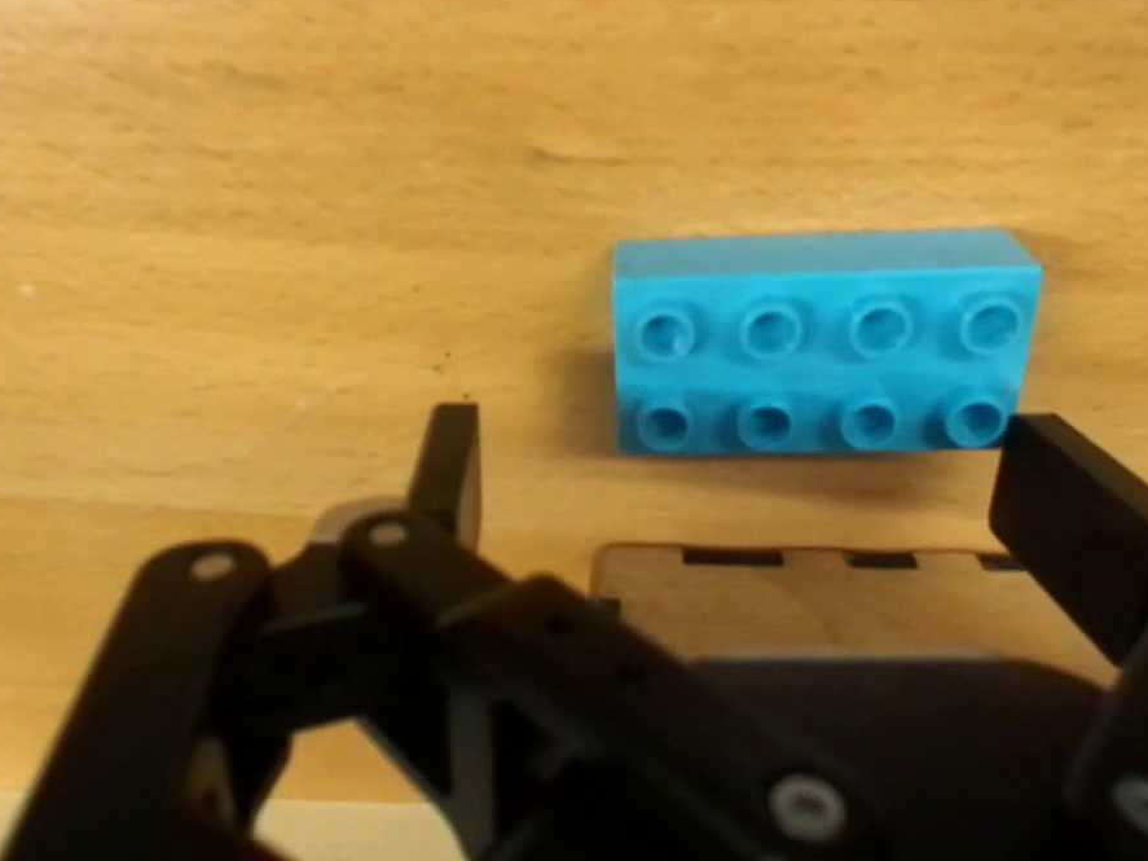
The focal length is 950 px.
> Find the distance between the light-blue rectangular plastic brick at [823, 368] and the camera.
[1] 4.4 in [2] 6.1 in
2
> What's the real length of the light-blue rectangular plastic brick at [823, 368], longest dimension?
[1] 2.6 in [2] 1.2 in
1
> The light-blue rectangular plastic brick at [823, 368]: how wide?
[1] 1.5 in [2] 0.3 in [3] 0.7 in
1
